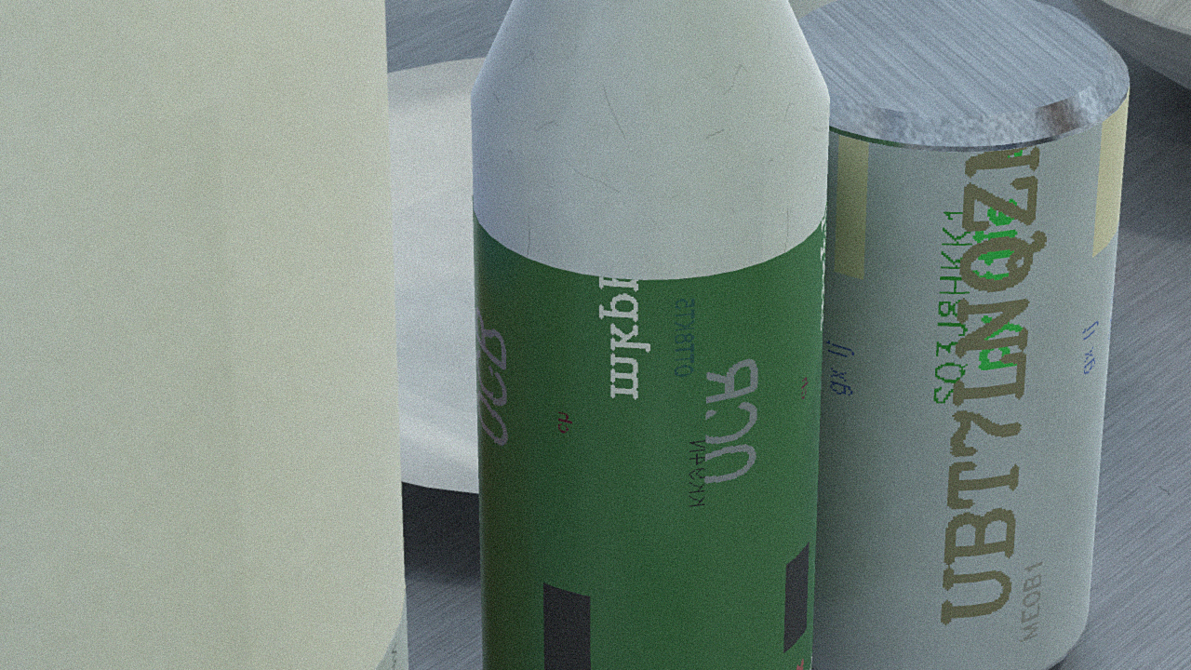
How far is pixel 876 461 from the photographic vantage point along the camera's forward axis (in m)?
0.62

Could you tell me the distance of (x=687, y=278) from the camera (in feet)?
1.81

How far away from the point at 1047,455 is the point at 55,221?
0.33 m

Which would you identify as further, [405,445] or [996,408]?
[405,445]

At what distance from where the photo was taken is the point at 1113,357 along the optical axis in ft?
2.52

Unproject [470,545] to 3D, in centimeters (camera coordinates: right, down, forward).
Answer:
(-2.6, 4.3, 69.8)

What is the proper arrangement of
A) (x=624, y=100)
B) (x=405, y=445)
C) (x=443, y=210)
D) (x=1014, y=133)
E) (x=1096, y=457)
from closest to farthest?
(x=624, y=100) → (x=1014, y=133) → (x=1096, y=457) → (x=405, y=445) → (x=443, y=210)

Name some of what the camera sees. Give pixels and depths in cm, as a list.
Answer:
- can (963, 329): 60.5 cm

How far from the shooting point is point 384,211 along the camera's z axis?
365 millimetres

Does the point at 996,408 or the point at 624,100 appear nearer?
the point at 624,100

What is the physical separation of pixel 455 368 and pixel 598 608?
0.18 m

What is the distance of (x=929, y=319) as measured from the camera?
23.79 inches

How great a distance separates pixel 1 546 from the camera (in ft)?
1.11

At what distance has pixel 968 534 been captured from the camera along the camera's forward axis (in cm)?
62.6

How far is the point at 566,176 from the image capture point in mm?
547

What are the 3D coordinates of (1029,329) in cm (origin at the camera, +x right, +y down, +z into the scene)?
(7.7, -0.1, 60.9)

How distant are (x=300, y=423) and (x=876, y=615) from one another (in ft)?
0.98

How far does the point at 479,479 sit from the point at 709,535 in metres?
0.05
